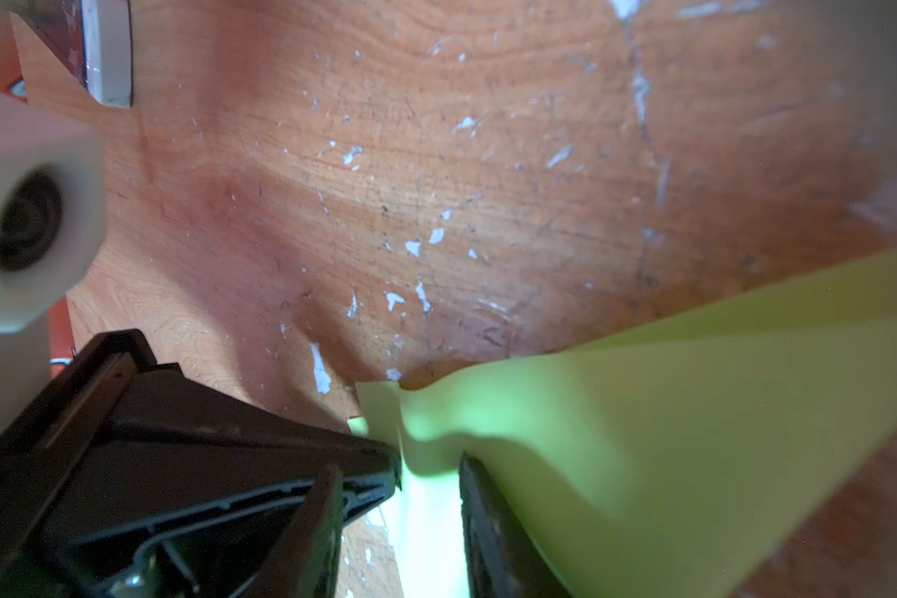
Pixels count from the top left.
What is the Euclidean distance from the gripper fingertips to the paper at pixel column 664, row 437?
around 6cm
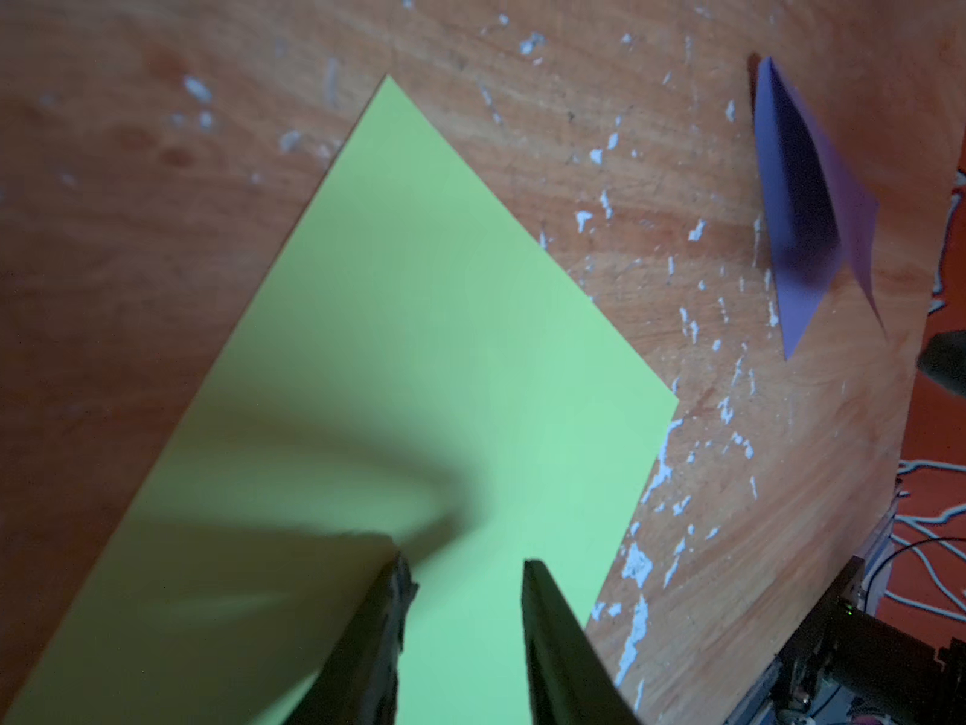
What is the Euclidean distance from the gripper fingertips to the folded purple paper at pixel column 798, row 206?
around 23cm
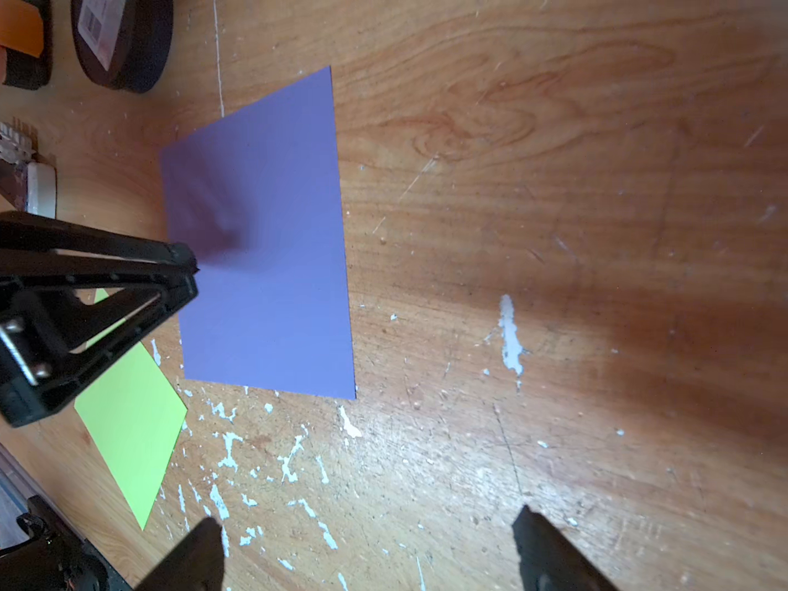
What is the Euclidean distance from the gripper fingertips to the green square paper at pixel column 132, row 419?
around 30cm
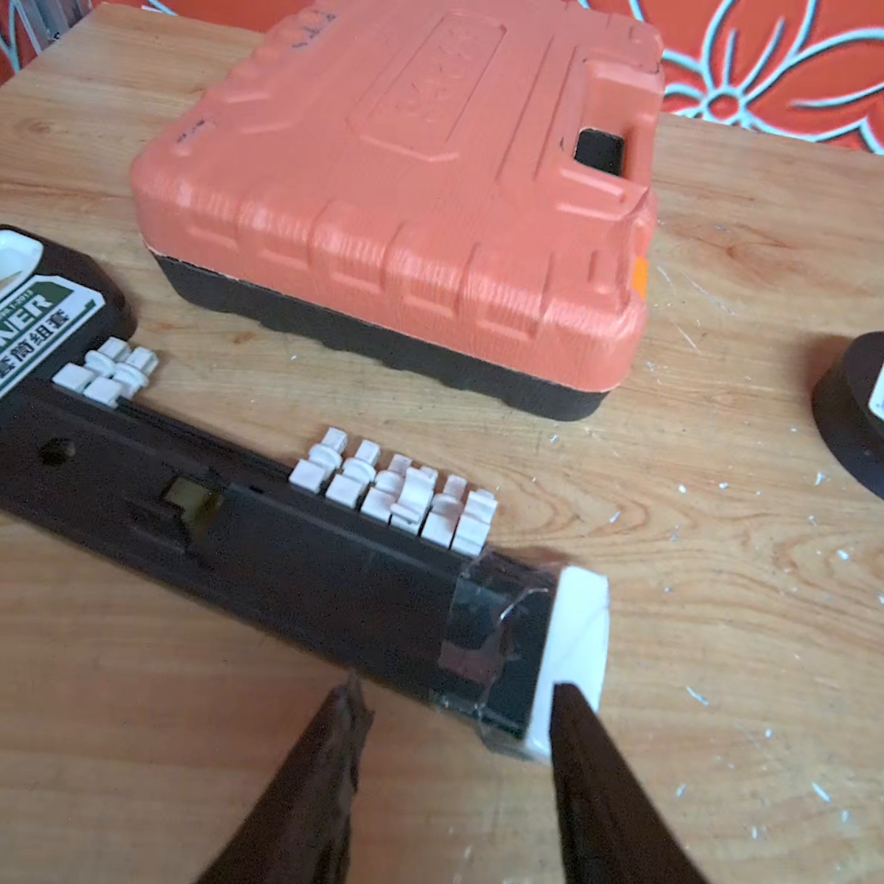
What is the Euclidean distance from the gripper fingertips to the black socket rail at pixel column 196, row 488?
around 10cm
